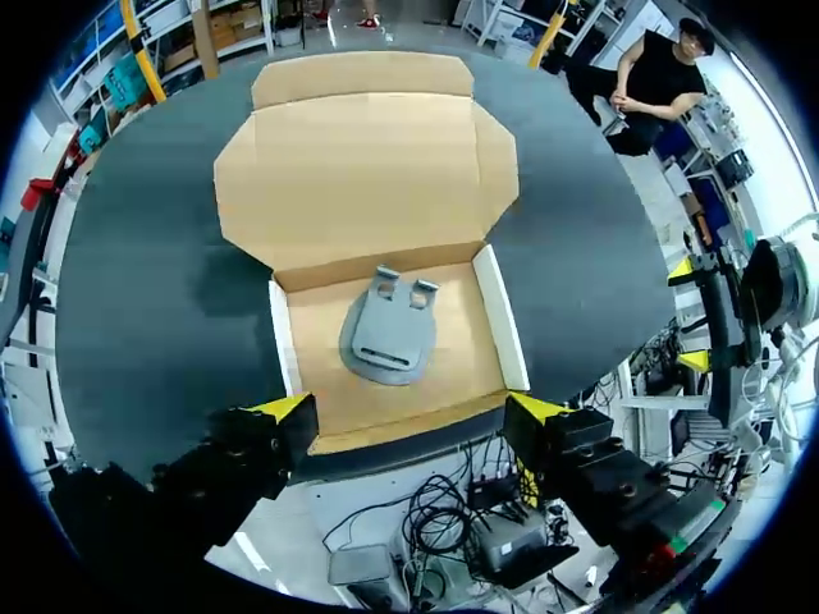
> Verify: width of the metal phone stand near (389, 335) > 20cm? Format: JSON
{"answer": false}
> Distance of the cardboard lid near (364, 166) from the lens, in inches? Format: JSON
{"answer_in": 7.6}
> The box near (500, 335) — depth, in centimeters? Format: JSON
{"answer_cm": 24.2}
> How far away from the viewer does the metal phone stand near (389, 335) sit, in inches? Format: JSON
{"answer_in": 8.7}
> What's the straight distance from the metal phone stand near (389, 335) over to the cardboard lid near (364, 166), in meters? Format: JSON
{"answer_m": 0.139}
